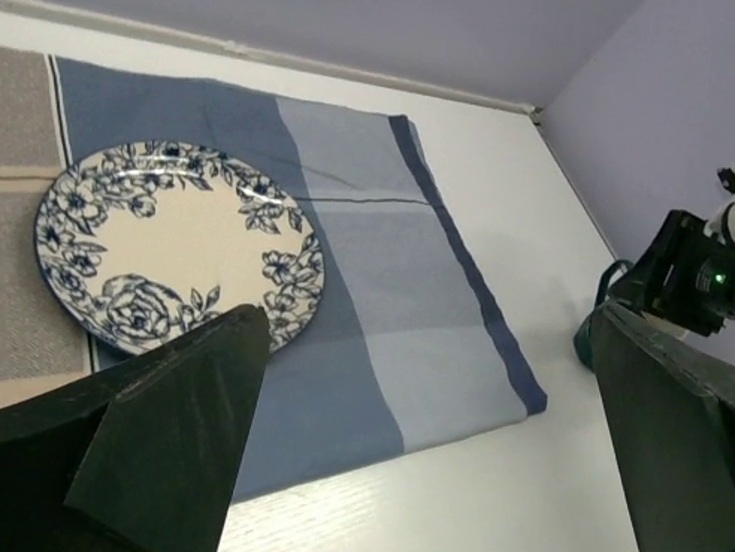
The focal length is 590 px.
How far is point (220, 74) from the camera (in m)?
0.61
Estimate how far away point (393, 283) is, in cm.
57.4
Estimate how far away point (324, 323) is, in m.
0.50
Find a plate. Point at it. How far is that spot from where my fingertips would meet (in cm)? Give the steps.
Where the fingertips would meet: pixel (429, 311), depth ~ 14.9 cm
Plate: pixel (171, 240), depth ~ 46.3 cm
Forward = object depth - fingertip depth = 46.3 - 14.9 = 31.4 cm
Right of the fingertips ~ -21.8 cm
Down from the fingertips ~ -2.2 cm
Total distance = sqrt(forward**2 + right**2 + down**2) = sqrt(31.4**2 + (-21.8)**2 + (-2.2)**2) = 38.3 cm
